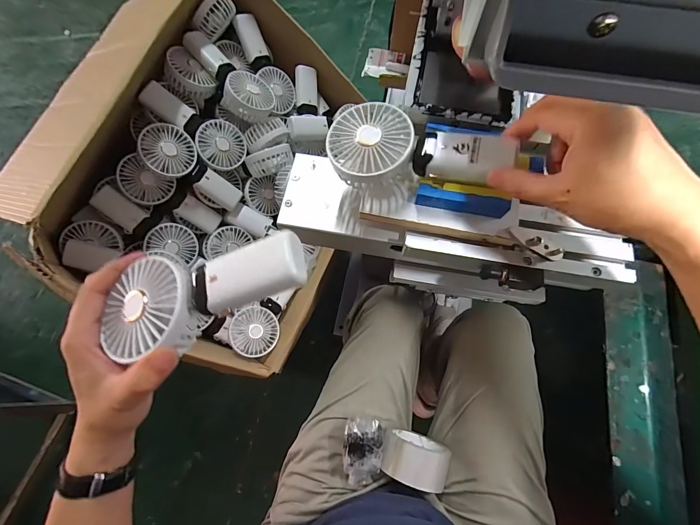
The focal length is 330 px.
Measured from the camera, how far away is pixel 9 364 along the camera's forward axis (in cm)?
116.3

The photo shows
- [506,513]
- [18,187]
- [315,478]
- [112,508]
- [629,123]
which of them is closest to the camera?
[629,123]

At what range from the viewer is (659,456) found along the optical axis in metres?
0.47

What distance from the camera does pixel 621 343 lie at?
1.762 ft

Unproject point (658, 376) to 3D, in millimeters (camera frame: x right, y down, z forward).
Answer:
(467, 173, 503)

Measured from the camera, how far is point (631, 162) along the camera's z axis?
0.23 m

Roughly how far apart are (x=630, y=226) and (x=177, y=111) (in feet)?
2.13

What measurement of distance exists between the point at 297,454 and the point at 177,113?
59.7 cm

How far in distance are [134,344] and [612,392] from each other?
652 mm

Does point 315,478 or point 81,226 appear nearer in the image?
point 315,478

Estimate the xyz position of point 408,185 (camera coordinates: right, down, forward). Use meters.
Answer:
(0.065, -0.086, 0.368)

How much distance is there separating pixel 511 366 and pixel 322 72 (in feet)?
2.13

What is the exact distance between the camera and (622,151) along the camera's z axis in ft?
0.77

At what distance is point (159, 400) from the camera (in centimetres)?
99.1

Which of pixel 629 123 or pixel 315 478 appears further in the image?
pixel 315 478

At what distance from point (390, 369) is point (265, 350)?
23.4cm

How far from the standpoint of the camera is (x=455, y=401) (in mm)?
489

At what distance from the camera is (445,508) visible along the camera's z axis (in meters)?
0.45

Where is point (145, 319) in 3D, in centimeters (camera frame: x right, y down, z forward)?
(-16.2, 4.5, 26.3)

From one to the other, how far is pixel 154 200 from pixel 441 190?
509 mm

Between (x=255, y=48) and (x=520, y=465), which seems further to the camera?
(x=255, y=48)

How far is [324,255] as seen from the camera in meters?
0.66

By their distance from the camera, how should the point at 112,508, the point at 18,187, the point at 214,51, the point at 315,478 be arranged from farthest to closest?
the point at 214,51 → the point at 18,187 → the point at 315,478 → the point at 112,508
